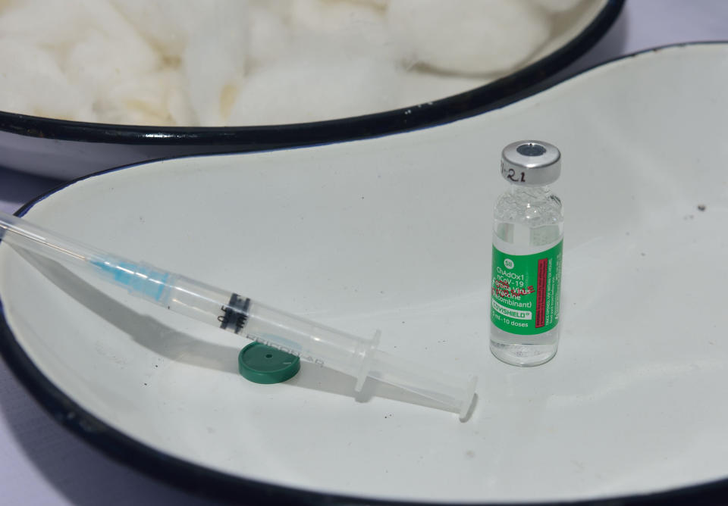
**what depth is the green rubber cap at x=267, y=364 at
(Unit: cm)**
Approx. 26.7 centimetres.

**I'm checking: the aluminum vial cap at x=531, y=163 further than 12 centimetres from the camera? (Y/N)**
Y.

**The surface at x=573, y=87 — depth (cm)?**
Approx. 30.0 centimetres.

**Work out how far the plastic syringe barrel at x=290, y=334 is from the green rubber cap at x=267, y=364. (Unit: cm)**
Approx. 1.4 centimetres.

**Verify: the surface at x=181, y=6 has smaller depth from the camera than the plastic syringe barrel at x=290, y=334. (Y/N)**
N.

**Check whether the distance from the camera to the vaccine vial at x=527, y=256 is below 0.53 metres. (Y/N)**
Y.

